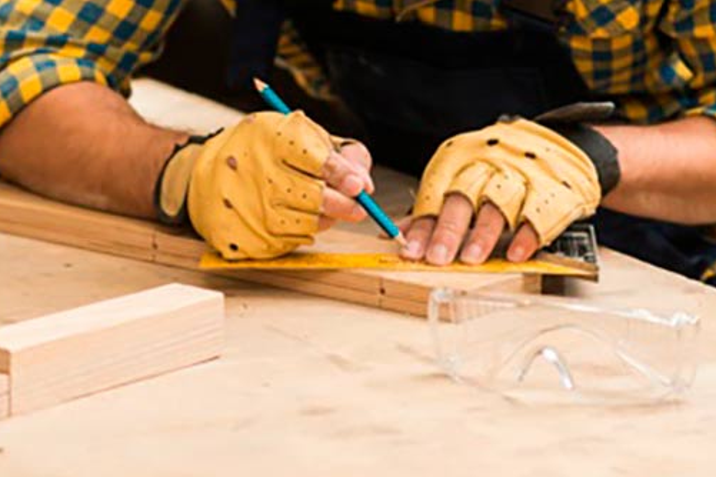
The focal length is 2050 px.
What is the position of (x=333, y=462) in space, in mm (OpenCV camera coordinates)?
(-19, 177, 1625)

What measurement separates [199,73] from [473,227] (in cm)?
135

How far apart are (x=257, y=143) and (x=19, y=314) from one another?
32 centimetres

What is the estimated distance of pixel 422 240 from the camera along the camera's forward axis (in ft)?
7.06

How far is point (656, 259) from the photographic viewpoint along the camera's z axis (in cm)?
268

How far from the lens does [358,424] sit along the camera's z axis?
171cm

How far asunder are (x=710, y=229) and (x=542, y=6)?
1.28ft

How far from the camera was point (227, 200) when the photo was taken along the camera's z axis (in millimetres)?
2133

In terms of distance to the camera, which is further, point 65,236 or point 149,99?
point 149,99

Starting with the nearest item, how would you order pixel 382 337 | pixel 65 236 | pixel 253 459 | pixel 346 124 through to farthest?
pixel 253 459
pixel 382 337
pixel 65 236
pixel 346 124

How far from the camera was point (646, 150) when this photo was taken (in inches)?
94.6

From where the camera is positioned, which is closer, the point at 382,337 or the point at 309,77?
the point at 382,337

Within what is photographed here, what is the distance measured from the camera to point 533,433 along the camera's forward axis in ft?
5.59

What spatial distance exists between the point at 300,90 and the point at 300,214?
805mm

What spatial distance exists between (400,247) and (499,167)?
134 mm

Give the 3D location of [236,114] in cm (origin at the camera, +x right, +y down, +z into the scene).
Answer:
(-17, -17, 290)

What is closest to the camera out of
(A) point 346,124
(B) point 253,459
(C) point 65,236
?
(B) point 253,459

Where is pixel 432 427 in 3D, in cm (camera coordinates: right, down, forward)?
(6, 16, 171)

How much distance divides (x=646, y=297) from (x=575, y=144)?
0.28m

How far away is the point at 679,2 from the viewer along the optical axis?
2486 millimetres

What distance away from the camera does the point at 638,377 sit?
182 cm

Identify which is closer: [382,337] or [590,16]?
[382,337]

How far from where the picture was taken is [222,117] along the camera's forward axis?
2854mm
